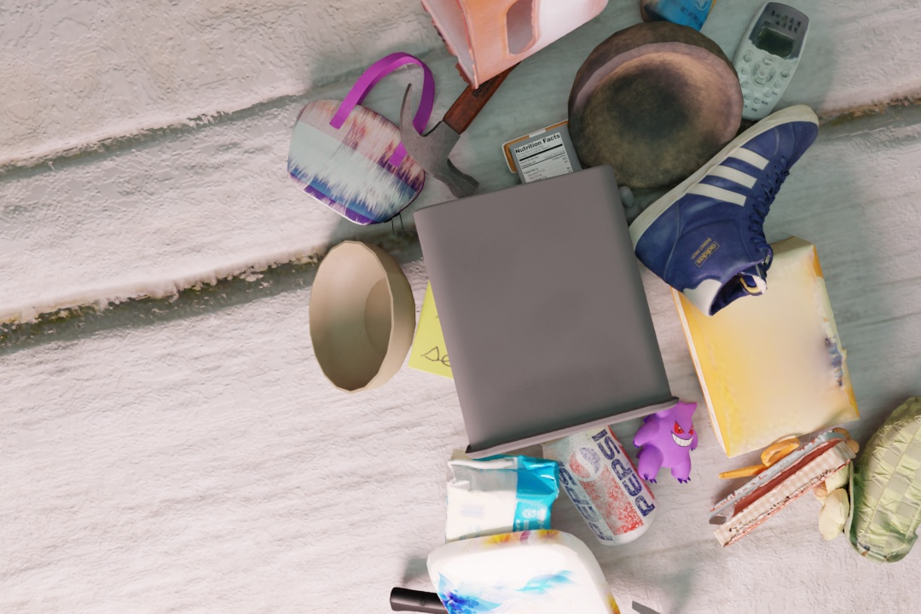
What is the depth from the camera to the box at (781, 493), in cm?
82.7
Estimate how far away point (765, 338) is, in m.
0.774
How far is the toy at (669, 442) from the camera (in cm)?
84.5
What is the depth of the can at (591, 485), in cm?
84.2
